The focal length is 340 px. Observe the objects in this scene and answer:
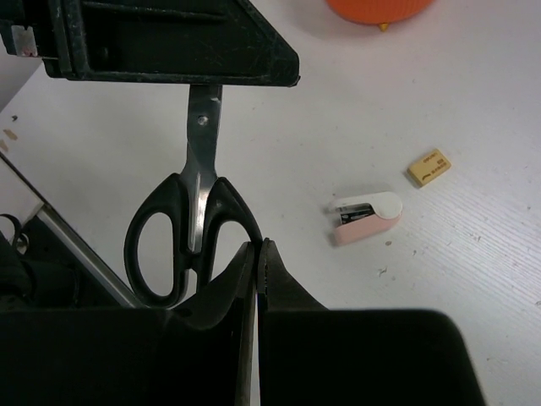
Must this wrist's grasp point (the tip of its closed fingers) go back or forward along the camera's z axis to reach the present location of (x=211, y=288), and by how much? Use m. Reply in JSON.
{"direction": "back", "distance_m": 0.058}

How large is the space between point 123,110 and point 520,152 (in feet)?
1.458

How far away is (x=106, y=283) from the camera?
37.1cm

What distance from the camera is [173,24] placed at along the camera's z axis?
125mm

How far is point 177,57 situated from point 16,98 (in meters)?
0.492

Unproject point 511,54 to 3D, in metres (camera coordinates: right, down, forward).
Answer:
(0.241, -0.151, 0.331)

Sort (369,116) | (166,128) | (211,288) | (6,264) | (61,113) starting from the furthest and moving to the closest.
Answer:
(61,113)
(166,128)
(369,116)
(6,264)
(211,288)

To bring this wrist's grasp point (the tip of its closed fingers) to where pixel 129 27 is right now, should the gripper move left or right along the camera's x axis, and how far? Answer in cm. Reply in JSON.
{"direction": "left", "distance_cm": 4.7}

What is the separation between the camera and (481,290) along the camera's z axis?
29.0cm

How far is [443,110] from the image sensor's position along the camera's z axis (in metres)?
0.334

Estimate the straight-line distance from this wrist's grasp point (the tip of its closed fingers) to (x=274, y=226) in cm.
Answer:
19.6

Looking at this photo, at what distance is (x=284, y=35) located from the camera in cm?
39.7

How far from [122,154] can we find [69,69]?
1.032 ft

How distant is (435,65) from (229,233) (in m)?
0.279

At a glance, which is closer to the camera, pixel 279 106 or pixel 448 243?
pixel 448 243

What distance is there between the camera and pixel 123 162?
1.336 feet

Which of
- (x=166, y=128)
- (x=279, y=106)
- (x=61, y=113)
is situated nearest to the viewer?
(x=279, y=106)

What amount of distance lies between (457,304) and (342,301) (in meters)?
0.100

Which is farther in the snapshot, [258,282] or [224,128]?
[224,128]

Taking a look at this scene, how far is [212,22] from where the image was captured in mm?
127

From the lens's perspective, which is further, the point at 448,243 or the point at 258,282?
the point at 448,243

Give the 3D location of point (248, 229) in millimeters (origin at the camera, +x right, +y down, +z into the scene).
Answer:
(-10, 10, 141)

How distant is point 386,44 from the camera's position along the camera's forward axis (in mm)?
365

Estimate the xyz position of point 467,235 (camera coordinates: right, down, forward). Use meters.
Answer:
(0.178, 0.028, 0.302)

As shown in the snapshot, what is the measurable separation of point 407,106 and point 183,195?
285 mm

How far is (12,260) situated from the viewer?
0.938 feet

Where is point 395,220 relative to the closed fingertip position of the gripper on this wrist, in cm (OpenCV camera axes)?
(11.5, -0.6, 14.8)
